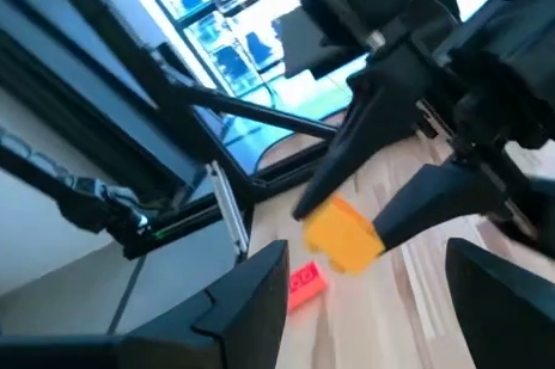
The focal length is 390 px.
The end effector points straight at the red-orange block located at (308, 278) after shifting 4.2 centimeters left and 20.6 centimeters down.
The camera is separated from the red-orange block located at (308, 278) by 46.1 centimeters.
